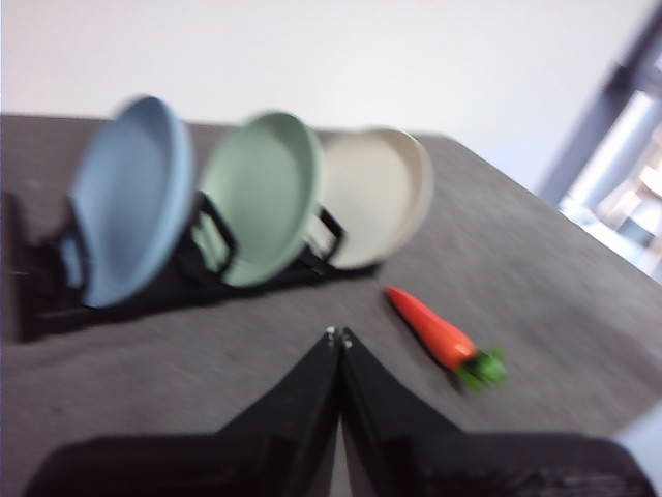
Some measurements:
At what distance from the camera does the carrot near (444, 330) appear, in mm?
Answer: About 530 millimeters.
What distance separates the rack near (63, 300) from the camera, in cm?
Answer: About 42.0 centimeters.
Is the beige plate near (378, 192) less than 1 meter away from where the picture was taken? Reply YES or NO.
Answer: YES.
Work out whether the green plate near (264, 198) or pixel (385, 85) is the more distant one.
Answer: Pixel (385, 85).
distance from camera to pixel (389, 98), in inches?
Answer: About 40.3 inches.
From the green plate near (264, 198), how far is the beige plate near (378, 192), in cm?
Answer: About 15.9 centimeters.
